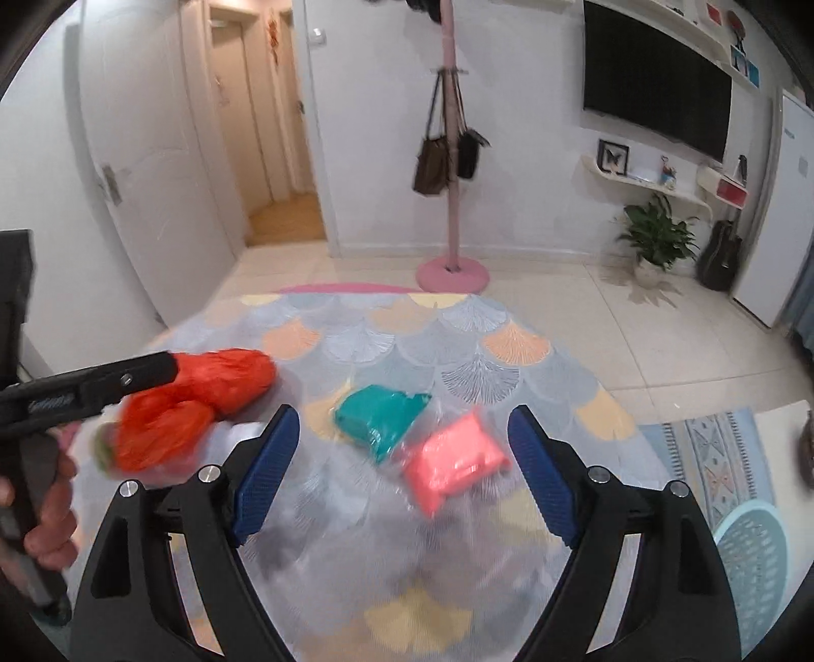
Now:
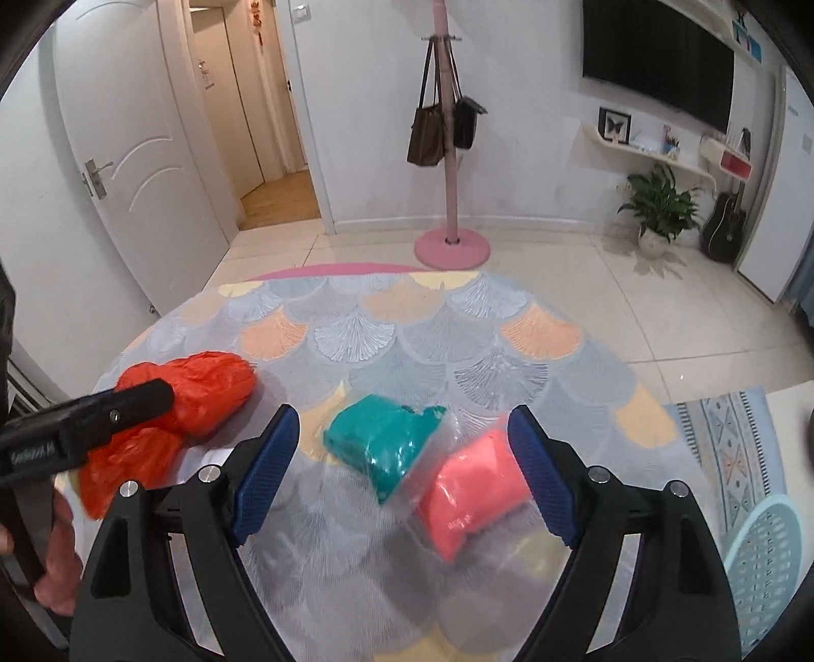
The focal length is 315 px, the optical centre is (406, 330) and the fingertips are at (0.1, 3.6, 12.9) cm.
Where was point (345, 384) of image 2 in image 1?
[352, 380]
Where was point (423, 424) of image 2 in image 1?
[413, 404]
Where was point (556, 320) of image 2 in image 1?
[530, 334]
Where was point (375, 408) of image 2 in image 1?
[377, 393]
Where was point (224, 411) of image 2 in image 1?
[250, 394]
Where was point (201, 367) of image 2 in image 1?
[234, 357]
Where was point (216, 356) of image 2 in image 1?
[247, 350]
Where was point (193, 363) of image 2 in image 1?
[226, 354]
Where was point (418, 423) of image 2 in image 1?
[410, 403]
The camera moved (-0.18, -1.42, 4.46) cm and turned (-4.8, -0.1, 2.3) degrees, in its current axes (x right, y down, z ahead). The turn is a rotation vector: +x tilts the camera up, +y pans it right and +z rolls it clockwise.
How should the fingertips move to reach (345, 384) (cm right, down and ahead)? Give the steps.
In image 1: (352, 380)
Lens distortion: small
With the camera's turn undone = (352, 380) rotated by (4.8, 0.1, -2.3) degrees = (355, 355)
Shift in y = 355 - 384 = -29 px
Pixels from centre = 355 - 330 = 25 px
Depth = (focal length · move down - pixels from centre · move ahead) / shift = (315 · (-1.42) - 25 · 4.46) / (-29) = (-447.3 - 111.5) / (-29) = -558.8 / (-29) = 19.3 cm
Right of the camera = (x - centre x) · depth / focal length = (345 - 406) · 19.3 / 315 = -3.7 cm
Down from the camera = (y - centre y) · depth / focal length = (384 - 330) · 19.3 / 315 = 3.3 cm
From the fingertips = (right, down, depth) - fingertips = (-3.7, 3.3, 19.3) - (0.1, 3.6, 12.9) = (-3.8, -0.3, 6.4) cm
If I closed now, would that point be between the fingertips? no
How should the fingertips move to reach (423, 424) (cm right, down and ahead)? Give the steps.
In image 1: (413, 404)
Lens distortion: small
With the camera's turn undone = (413, 404) rotated by (4.8, 0.1, -2.3) degrees = (416, 376)
Shift in y = 376 - 424 = -48 px
Pixels from centre = 376 - 330 = 46 px
Depth = (focal length · move down - pixels from centre · move ahead) / shift = (315 · (-1.42) - 46 · 4.46) / (-48) = (-447.3 - 205.16) / (-48) = -652.46 / (-48) = 13.6 cm
Right of the camera = (x - centre x) · depth / focal length = (423 - 406) · 13.6 / 315 = 0.7 cm
Down from the camera = (y - centre y) · depth / focal length = (424 - 330) · 13.6 / 315 = 4.1 cm
From the fingertips = (right, down, depth) - fingertips = (0.7, 4.1, 13.6) - (0.1, 3.6, 12.9) = (0.6, 0.5, 0.7) cm
If I closed now, would that point be between the fingertips? maybe
